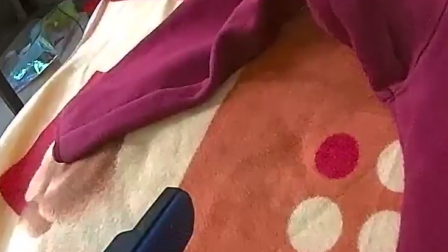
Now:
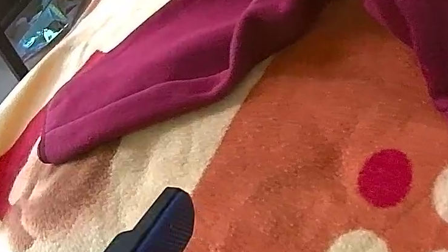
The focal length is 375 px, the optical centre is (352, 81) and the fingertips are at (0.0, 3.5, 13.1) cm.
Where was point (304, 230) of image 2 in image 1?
[272, 199]
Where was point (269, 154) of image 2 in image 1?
[243, 141]
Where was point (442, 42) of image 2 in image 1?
[378, 46]
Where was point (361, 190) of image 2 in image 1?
[318, 166]
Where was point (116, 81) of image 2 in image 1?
[118, 92]
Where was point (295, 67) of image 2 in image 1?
[262, 73]
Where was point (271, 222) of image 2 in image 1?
[246, 194]
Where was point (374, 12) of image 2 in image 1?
[322, 25]
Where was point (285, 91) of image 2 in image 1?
[255, 92]
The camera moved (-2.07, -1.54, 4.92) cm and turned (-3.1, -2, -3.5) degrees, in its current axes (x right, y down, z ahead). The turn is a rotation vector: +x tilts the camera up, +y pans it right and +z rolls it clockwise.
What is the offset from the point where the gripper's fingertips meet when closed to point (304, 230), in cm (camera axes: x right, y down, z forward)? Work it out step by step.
Same point in image 1: (272, 199)
Lens distortion: large, but it has little effect on this depth
With the camera's turn undone = (272, 199) rotated by (3.1, 2, 3.5) degrees = (280, 172)
Disparity in y = 172 − 230 = -58 px
Pixels from centre = 172 − 81 = 91 px
Depth = (focal length × move down − pixels from centre × move ahead) ÷ disparity = (375 × (-1.54) − 91 × 4.92) ÷ (-58) = (-577.5 − 447.72) ÷ (-58) = -1025.22 ÷ (-58) = 17.7 cm
Right of the camera ≈ -2.4 cm
Down from the camera ≈ 7.5 cm
Offset = (right, down, depth) − fingertips = (-2.4, 7.5, 17.7) − (0.0, 3.5, 13.1) = (-2.4, 4.0, 4.6) cm
Would the fingertips close on that exact spot? no
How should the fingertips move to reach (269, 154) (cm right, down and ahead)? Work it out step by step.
Same point in image 1: (243, 141)
Lens distortion: small
With the camera's turn undone = (243, 141) rotated by (3.1, 2, 3.5) degrees = (255, 114)
Disparity in y = 114 − 154 = -40 px
Pixels from centre = 114 − 81 = 33 px
Depth = (focal length × move down − pixels from centre × move ahead) ÷ disparity = (375 × (-1.54) − 33 × 4.92) ÷ (-40) = (-577.5 − 162.36) ÷ (-40) = -739.86 ÷ (-40) = 18.5 cm
Right of the camera = (x − centre x) × depth ÷ focal length = (269 − 352) × 18.5 ÷ 375 = -4.1 cm
Down from the camera = (y − centre y) × depth ÷ focal length = (154 − 81) × 18.5 ÷ 375 = 3.6 cm
Offset = (right, down, depth) − fingertips = (-4.1, 3.6, 18.5) − (0.0, 3.5, 13.1) = (-4.1, 0.1, 5.4) cm
Would the fingertips close on that exact spot? no
